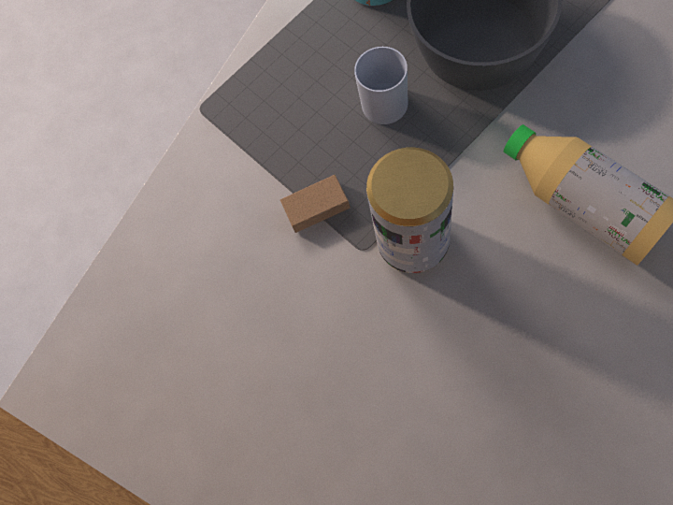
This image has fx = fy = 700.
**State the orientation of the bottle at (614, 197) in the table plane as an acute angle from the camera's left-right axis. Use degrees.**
42°

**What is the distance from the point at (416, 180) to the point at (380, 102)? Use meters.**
0.147 m

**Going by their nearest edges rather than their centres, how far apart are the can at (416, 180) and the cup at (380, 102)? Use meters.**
0.091 m

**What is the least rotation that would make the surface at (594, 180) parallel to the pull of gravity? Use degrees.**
78°

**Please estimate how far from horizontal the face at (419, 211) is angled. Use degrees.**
1°

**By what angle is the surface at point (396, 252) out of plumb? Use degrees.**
0°

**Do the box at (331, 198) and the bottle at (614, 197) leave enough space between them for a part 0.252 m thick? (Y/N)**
N

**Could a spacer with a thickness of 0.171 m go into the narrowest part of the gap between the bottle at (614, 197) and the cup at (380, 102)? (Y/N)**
N

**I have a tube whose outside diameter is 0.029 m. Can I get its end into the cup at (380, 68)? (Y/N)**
Y

